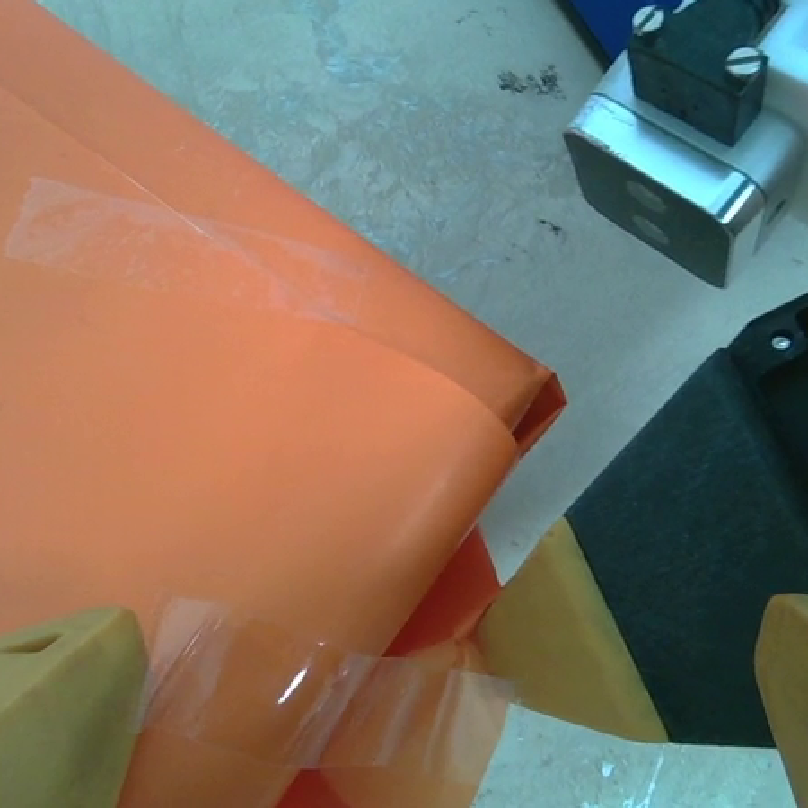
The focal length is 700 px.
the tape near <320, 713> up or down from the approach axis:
down
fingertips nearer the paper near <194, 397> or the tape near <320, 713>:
the tape
